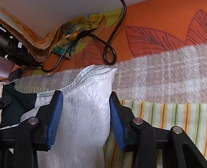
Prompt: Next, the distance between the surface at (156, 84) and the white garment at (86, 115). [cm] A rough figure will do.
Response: Just about 6 centimetres.

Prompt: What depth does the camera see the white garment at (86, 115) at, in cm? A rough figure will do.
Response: About 12 centimetres.

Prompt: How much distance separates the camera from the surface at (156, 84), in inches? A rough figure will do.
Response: I'd say 4 inches.

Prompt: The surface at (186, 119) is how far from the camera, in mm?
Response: 85 millimetres, roughly.

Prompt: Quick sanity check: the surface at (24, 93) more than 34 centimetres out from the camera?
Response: no

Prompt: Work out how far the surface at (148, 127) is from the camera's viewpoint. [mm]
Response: It's about 81 millimetres away.

